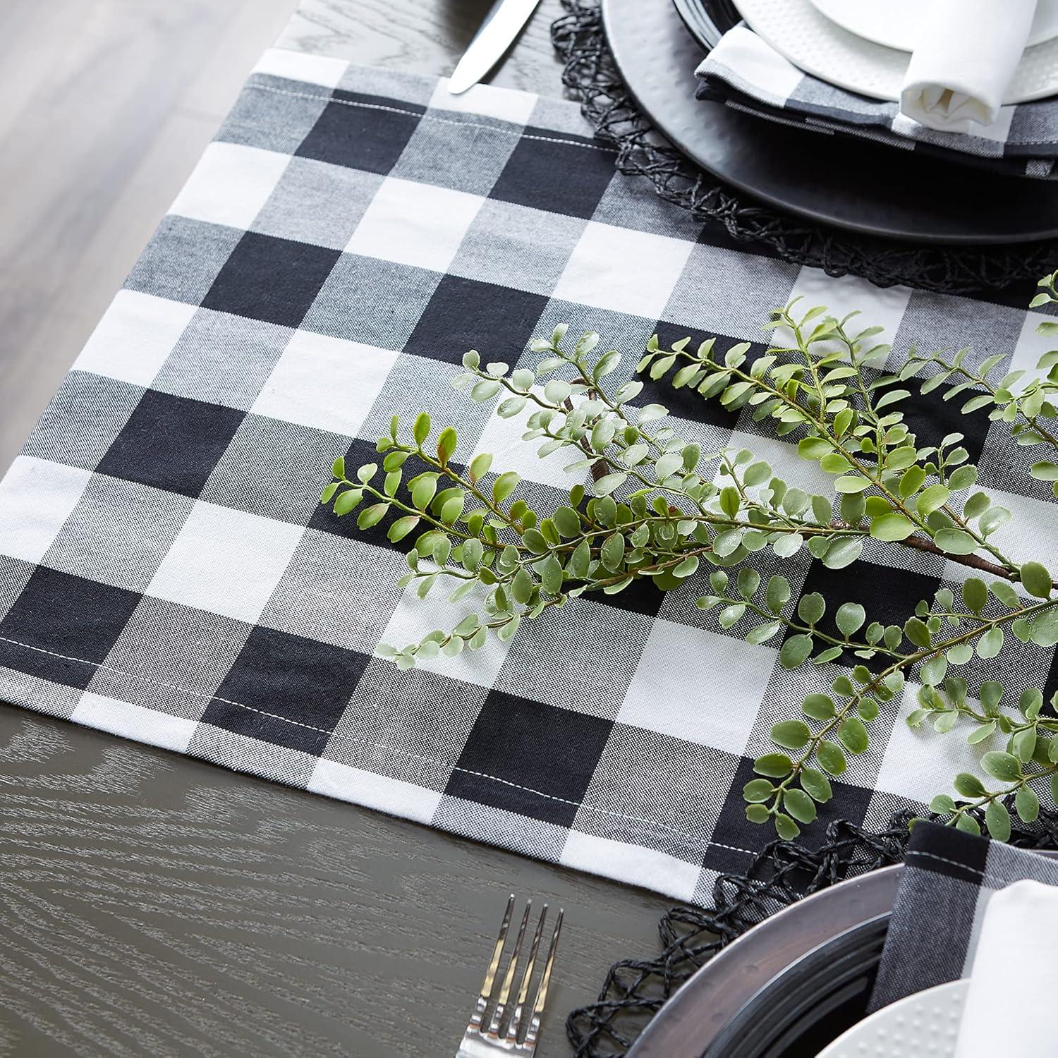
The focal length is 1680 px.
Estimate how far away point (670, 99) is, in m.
0.810
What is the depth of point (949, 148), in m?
0.729
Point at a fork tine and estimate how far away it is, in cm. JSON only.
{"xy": [526, 980], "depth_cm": 60.0}
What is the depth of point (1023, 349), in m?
0.747
